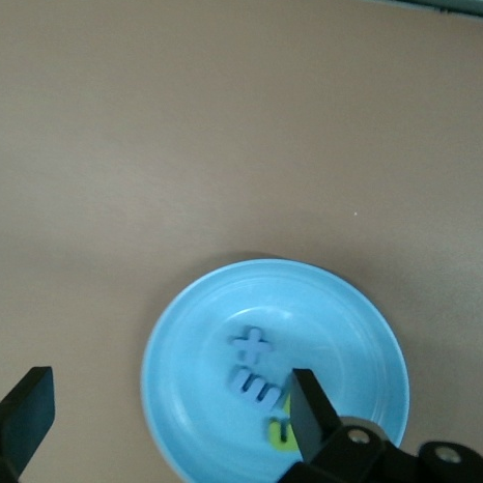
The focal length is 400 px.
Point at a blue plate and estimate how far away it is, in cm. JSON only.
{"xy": [314, 322], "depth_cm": 31.5}
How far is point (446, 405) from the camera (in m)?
0.308
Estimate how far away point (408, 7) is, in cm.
31.1
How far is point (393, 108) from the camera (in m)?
0.313
